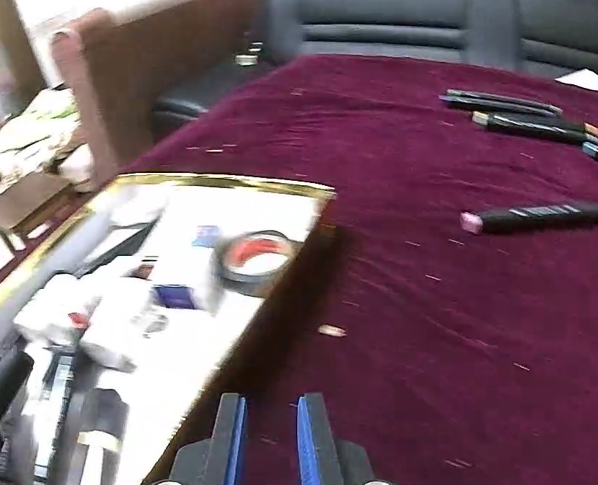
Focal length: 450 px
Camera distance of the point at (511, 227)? 343 mm
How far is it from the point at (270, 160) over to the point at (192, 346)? 269 mm
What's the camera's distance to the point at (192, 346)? 279 mm
